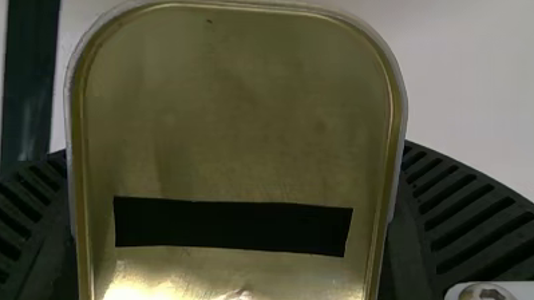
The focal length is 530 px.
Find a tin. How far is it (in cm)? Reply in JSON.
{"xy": [234, 105], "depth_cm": 9.0}
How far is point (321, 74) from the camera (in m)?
0.089
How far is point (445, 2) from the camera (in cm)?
19.2
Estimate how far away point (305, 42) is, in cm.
8.8
